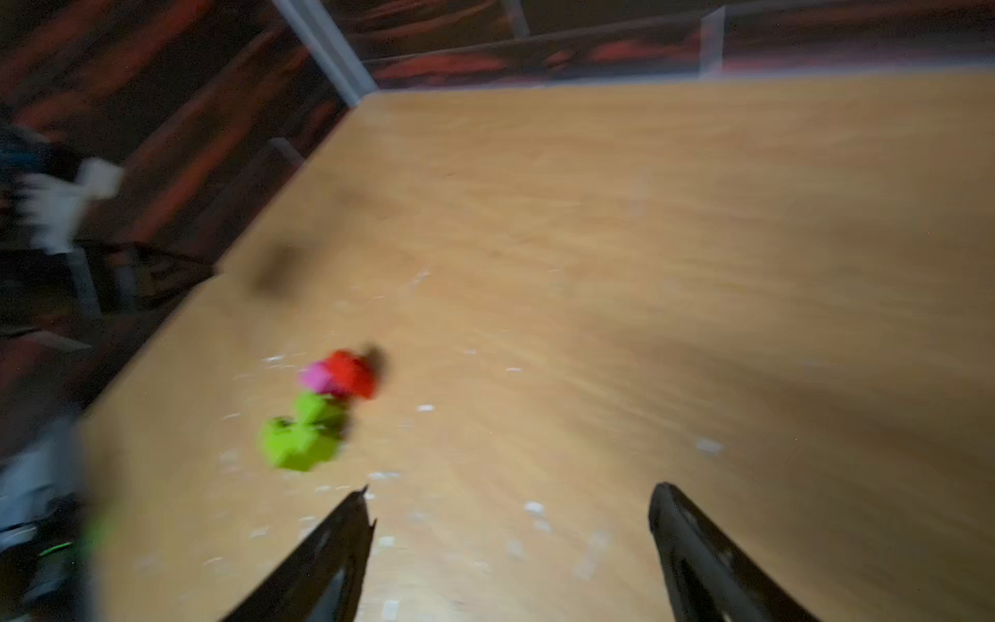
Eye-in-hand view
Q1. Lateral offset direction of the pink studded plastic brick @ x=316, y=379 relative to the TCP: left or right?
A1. left

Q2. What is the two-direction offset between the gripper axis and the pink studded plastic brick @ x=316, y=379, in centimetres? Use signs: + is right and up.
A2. -16.8, -10.6

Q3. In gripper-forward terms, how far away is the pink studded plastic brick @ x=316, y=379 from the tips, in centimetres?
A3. 19.0

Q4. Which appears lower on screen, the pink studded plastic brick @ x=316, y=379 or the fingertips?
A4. the fingertips

